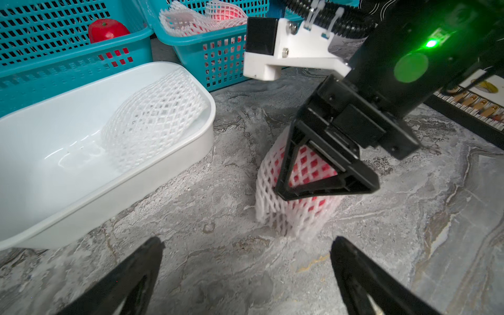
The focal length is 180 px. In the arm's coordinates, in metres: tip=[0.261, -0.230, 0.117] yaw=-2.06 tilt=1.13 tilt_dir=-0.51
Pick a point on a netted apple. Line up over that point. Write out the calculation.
Netted apple: at (294, 215)
Going straight down, the gripper lands at: (245, 270)
Offset right in the image ≈ 0.046 m
Offset up in the image ≈ 0.036 m
Image right, in the arm's axes = (cos(yaw), sin(yaw)) = (cos(-2.06), sin(-2.06)) = (-0.470, -0.883)
Image up, in the arm's axes = (-sin(yaw), cos(yaw)) = (0.883, -0.470)
Move = offset right × image right + offset up × image up = 0.046 × (-0.470, -0.883) + 0.036 × (0.883, -0.470) = (0.010, -0.058) m
New position = tip + move = (0.261, -0.230) + (0.010, -0.058) = (0.271, -0.288) m
Distance to move = √(0.010² + (-0.058)²) = 0.059 m
Lined up to begin with (within 0.02 m)? 0.059 ≥ 0.02, so no
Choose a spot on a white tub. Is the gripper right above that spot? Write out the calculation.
White tub: at (174, 152)
Going straight down, the gripper lands at: (245, 270)
Offset right in the image ≈ -0.076 m
Offset up in the image ≈ 0.094 m
Image right, in the arm's axes = (cos(yaw), sin(yaw)) = (cos(-2.06), sin(-2.06)) = (-0.470, -0.883)
Image up, in the arm's axes = (-sin(yaw), cos(yaw)) = (0.883, -0.470)
Move = offset right × image right + offset up × image up = -0.076 × (-0.470, -0.883) + 0.094 × (0.883, -0.470) = (0.119, 0.023) m
New position = tip + move = (0.261, -0.230) + (0.119, 0.023) = (0.380, -0.207) m
Distance to move = √(0.119² + 0.023²) = 0.121 m
Lined up (within 0.02 m)? 0.121 ≥ 0.02, so no
